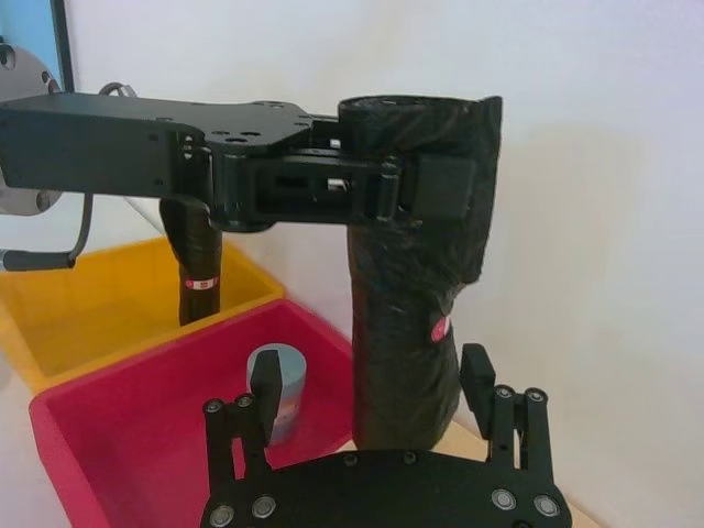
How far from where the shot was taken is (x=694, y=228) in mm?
228

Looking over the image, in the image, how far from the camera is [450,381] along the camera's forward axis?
0.18m

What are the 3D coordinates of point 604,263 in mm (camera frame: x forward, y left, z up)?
(262, -155, 1)

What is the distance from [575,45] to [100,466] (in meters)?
0.45

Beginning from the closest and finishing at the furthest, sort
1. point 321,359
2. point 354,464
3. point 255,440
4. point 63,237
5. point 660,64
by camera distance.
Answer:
point 354,464, point 255,440, point 660,64, point 321,359, point 63,237

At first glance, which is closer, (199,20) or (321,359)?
(321,359)

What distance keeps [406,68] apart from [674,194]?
0.19m

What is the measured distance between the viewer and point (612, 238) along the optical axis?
0.26 meters

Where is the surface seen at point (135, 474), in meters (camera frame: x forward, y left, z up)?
(0.347, 0.172, -0.170)

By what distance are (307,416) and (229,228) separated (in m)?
0.33

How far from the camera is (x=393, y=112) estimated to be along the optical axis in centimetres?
12.4

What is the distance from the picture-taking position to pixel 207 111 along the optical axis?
0.15 m

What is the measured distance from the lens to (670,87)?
0.22 meters

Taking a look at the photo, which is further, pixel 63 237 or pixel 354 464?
pixel 63 237

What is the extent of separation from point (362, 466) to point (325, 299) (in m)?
0.34

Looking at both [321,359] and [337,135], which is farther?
[321,359]

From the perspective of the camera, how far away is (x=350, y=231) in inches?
6.17

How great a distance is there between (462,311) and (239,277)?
286 mm

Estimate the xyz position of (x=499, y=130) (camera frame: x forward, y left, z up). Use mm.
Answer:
(132, -46, 41)

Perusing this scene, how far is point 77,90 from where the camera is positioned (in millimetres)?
818

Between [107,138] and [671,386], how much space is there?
311 mm

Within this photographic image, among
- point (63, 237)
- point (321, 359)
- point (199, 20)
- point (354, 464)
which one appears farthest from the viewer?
point (63, 237)

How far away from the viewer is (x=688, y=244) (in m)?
0.23
